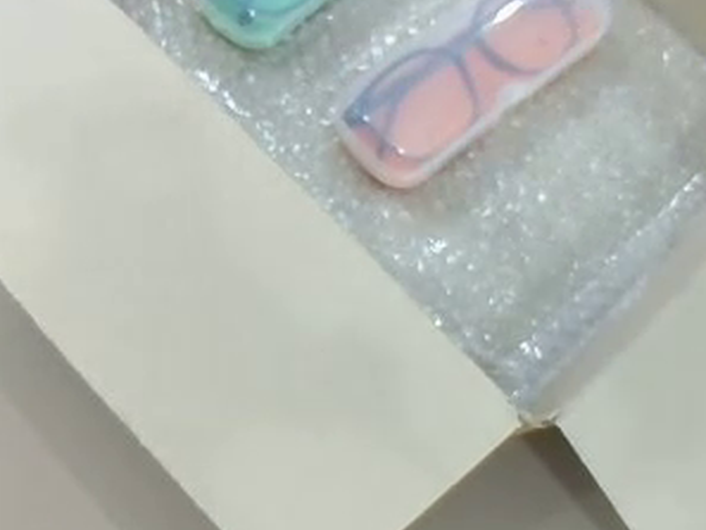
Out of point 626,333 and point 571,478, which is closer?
point 626,333

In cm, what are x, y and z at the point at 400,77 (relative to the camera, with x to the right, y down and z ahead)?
(2.5, -9.9, 44.5)

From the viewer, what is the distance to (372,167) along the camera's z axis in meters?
0.430

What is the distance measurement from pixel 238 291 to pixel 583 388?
0.141 m

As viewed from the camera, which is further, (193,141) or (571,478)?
(571,478)

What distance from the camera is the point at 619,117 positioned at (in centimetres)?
45.0

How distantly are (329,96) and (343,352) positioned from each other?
0.541ft

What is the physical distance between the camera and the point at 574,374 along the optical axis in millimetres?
357

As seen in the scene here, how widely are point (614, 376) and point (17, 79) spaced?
288mm

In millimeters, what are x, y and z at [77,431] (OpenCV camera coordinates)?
(-138, 81, 409)

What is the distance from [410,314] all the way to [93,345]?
5.55 inches

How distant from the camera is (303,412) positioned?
0.339 m

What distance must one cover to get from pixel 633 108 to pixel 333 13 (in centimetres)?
17.0

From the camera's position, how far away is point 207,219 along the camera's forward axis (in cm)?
34.7

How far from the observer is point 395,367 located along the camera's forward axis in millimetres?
329

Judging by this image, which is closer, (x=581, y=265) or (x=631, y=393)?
(x=631, y=393)

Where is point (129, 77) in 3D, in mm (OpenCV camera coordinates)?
(-94, -81, 355)

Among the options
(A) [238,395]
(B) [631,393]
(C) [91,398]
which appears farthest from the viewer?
(C) [91,398]

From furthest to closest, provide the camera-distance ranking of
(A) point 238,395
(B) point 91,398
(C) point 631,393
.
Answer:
(B) point 91,398
(A) point 238,395
(C) point 631,393

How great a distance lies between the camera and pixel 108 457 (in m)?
0.407

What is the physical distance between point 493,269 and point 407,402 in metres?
0.117

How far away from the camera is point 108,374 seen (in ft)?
1.193

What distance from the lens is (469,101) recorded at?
444 millimetres
